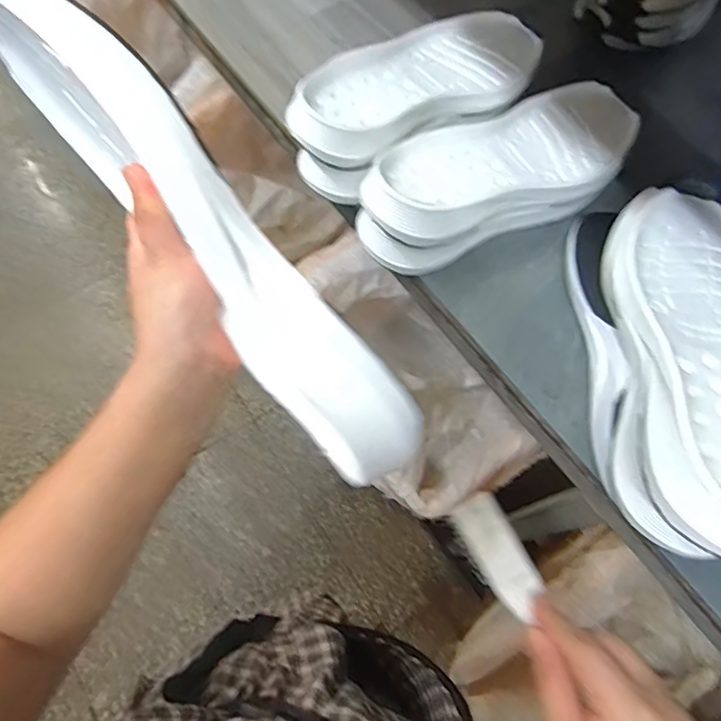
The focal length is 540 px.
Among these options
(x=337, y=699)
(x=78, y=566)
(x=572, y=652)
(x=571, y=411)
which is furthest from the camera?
(x=571, y=411)

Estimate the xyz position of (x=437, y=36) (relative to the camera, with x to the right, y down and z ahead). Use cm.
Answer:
(7.9, -33.1, 55.5)

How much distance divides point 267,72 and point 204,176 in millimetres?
453

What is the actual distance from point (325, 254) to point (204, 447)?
67.7cm

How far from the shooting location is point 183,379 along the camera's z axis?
0.31 metres

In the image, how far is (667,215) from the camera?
0.44 m

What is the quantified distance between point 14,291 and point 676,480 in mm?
1848

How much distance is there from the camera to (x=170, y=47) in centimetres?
143.0

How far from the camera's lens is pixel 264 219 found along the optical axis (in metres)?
1.22

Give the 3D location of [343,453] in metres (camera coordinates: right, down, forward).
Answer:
(-0.009, 0.048, 0.276)

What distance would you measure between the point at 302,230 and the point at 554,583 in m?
0.88

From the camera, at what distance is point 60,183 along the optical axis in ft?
5.83

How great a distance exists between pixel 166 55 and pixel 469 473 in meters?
1.34

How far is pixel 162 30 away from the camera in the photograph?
1.39 m

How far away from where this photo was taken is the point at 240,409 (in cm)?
143.2

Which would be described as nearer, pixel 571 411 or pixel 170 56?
pixel 571 411

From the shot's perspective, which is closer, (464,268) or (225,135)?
(464,268)

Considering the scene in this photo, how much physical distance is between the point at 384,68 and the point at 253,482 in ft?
3.54

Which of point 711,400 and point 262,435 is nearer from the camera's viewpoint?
point 711,400

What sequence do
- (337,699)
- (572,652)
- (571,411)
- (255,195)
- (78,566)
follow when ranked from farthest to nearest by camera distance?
(255,195) > (571,411) > (337,699) > (78,566) > (572,652)

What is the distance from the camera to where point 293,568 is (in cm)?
129.7

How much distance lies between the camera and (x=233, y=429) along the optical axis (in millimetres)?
1415

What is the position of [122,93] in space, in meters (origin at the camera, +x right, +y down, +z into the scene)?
(-0.098, -0.110, 0.223)
